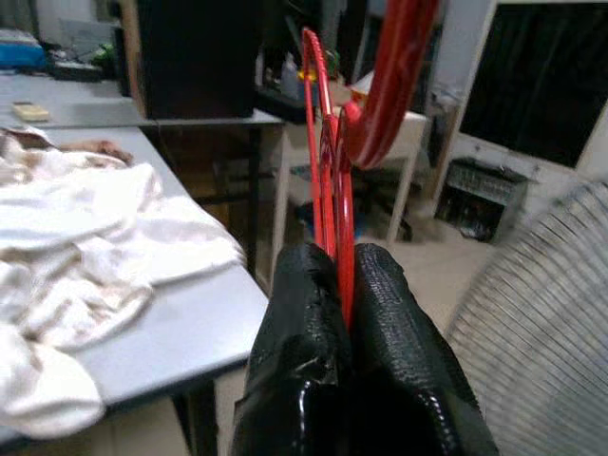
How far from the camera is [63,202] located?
1.100 ft

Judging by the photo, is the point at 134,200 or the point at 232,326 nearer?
the point at 232,326

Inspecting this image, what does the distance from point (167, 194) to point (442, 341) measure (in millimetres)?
511

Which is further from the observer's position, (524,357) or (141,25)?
(141,25)

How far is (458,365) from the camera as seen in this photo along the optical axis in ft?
0.208

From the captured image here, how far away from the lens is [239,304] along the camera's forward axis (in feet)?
1.156

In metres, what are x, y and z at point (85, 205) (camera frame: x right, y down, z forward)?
(-0.202, -0.016, 0.360)

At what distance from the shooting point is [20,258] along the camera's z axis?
0.285 metres

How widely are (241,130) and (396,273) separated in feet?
3.460

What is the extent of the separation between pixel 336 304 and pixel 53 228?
31.3 cm

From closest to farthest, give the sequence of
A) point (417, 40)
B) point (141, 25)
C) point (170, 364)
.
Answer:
point (417, 40) < point (170, 364) < point (141, 25)

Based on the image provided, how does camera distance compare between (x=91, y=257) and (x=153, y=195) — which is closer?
(x=91, y=257)

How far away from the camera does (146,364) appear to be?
11.08 inches

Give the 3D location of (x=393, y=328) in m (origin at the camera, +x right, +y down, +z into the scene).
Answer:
(0.015, 0.017, 0.063)

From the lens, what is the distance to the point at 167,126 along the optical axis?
900mm

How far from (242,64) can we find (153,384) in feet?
2.723

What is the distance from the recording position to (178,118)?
0.917m

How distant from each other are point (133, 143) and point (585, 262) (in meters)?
0.740

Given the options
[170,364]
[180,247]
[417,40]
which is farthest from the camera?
[180,247]

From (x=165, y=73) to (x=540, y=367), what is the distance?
2.867 feet

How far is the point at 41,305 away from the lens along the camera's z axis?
0.932 feet

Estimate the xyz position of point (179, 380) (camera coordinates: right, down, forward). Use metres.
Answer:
(-0.088, 0.112, 0.275)

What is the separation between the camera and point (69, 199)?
0.350m
